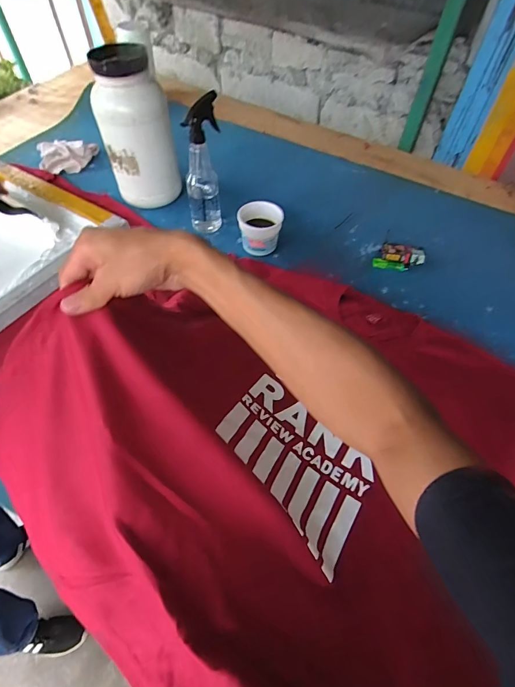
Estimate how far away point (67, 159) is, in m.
0.963
